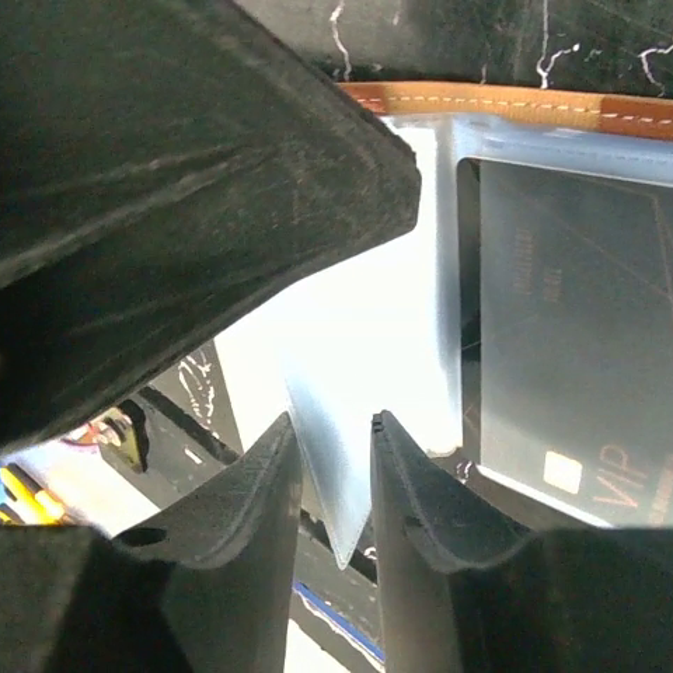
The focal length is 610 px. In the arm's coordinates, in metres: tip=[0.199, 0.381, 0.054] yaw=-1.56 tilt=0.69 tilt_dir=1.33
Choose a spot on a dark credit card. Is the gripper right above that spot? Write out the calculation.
Dark credit card: at (616, 337)
Going straight down, the gripper lands at: (334, 420)
Offset right in the image ~ 0.049 m
Offset up in the image ~ 0.032 m
Image right, in the arm's axes = (cos(yaw), sin(yaw)) = (cos(-1.56), sin(-1.56)) = (0.011, -1.000)
Image up, in the arm's axes = (-sin(yaw), cos(yaw)) = (1.000, 0.011)
Move = offset right * image right + offset up * image up = 0.049 * (0.011, -1.000) + 0.032 * (1.000, 0.011) = (0.033, -0.049) m
New position = tip + move = (0.199, 0.381) + (0.033, -0.049) = (0.232, 0.332) m
Length of the move = sqrt(0.033**2 + (-0.049)**2) = 0.059 m
Lined up (within 0.02 m)? 0.059 >= 0.02, so no
